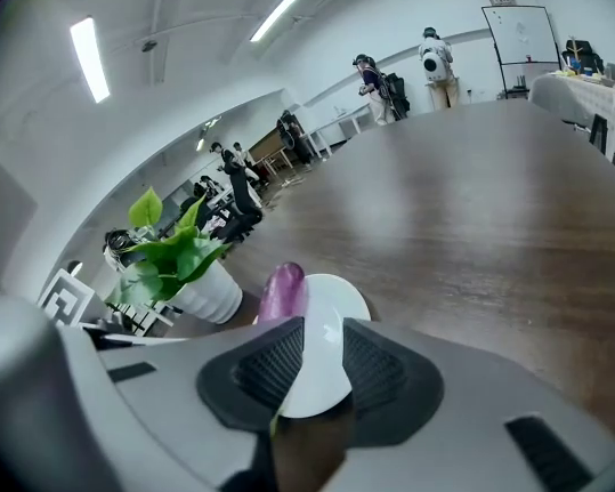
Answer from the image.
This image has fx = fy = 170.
(1) How far does the spot at pixel (476, 316) lie from the point of view of this shot? Tell me briefly.
Solution: I'd say 9.4cm.
(2) depth from camera for the spot at pixel (365, 143)
Tell me briefly.
Solution: I'd say 58.7cm.
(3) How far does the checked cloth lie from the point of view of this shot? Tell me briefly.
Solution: I can't see the checked cloth here.
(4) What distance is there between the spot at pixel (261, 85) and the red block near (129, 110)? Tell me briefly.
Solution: I don't see a red block.
